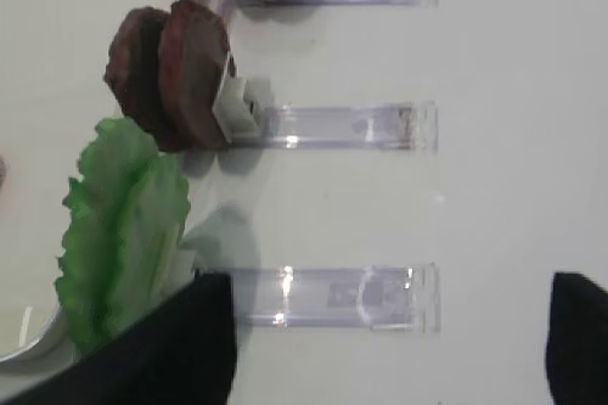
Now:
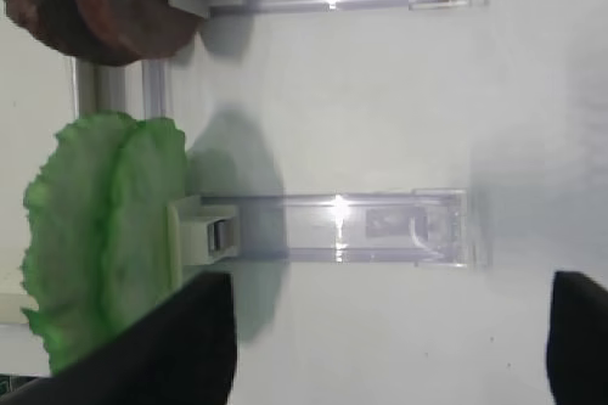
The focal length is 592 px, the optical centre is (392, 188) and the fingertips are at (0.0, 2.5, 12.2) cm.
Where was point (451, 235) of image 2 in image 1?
[405, 304]
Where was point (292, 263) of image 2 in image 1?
[255, 329]
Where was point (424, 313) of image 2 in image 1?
[376, 377]
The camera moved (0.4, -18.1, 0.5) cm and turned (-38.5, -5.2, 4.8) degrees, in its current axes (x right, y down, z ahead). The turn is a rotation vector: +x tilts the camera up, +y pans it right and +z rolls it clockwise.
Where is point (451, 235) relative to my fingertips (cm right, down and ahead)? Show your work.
Match in image 1: (405, 304)
Lens distortion: small
With the camera's turn undone = (405, 304) rotated by (38.5, 5.2, -4.8) degrees = (458, -124)
Parallax in y = -124 - 235 = -359 px
Pixels from centre = -124 - 188 = -312 px
Depth = (focal length × move down - pixels from centre × move ahead) / parallax = (592 × (-18.1) - (-312) × 0.5) / (-359) = (-10715.2 - (-156)) / (-359) = -10559.2 / (-359) = 29.4 cm
Right of the camera = (x - centre x) × depth / focal length = (451 - 392) × 29.4 / 592 = 2.9 cm
Down from the camera = (y - centre y) × depth / focal length = (235 - 188) × 29.4 / 592 = 2.3 cm
From the fingertips = (right, down, depth) - fingertips = (2.9, 2.3, 29.4) - (0.0, 2.5, 12.2) = (2.9, -0.2, 17.2) cm
Between the fingers? no
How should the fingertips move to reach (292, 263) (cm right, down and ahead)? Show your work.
Match in image 1: (255, 329)
Lens distortion: small
With the camera's turn undone = (255, 329) rotated by (38.5, 5.2, -4.8) degrees = (300, -78)
Parallax in y = -78 - 263 = -341 px
Pixels from centre = -78 - 188 = -266 px
Depth = (focal length × move down - pixels from centre × move ahead) / parallax = (592 × (-18.1) - (-266) × 0.5) / (-341) = (-10715.2 - (-133)) / (-341) = -10582.2 / (-341) = 31.0 cm
Right of the camera = (x - centre x) × depth / focal length = (292 - 392) × 31.0 / 592 = -5.2 cm
Down from the camera = (y - centre y) × depth / focal length = (263 - 188) × 31.0 / 592 = 3.9 cm
From the fingertips = (right, down, depth) - fingertips = (-5.2, 3.9, 31.0) - (0.0, 2.5, 12.2) = (-5.2, 1.4, 18.8) cm
Between the fingers? no
